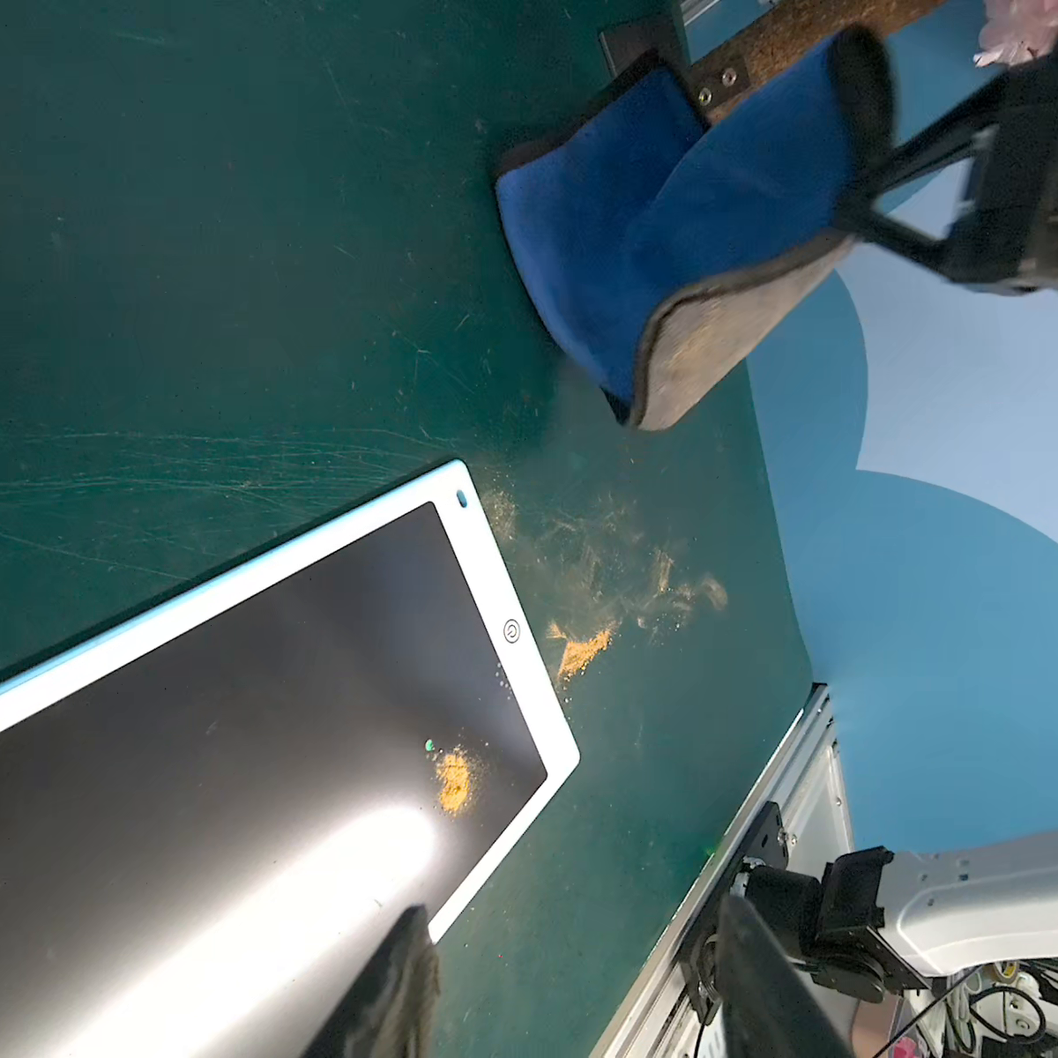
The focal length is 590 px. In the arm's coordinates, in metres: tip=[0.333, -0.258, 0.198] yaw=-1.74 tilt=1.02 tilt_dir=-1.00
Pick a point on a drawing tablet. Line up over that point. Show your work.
Drawing tablet: at (125, 861)
Where the gripper would land: (187, 767)
Error right in the image ≈ -0.016 m
Error up in the image ≈ -0.026 m
Image right, in the arm's axes = (cos(yaw), sin(yaw)) = (cos(-1.74), sin(-1.74)) = (-0.168, -0.986)
Image up, in the arm's axes = (-sin(yaw), cos(yaw)) = (0.986, -0.168)
Move = error right × image right + error up × image up = -0.016 × (-0.168, -0.986) + (-0.026) × (0.986, -0.168) = (-0.023, 0.020) m
Target = tip + move = (0.333, -0.258) + (-0.023, 0.020) = (0.310, -0.238) m
Distance to move = √((-0.023)² + 0.020²) = 0.030 m
Lined up to begin with (within 0.02 m)? 0.030 ≥ 0.02, so no
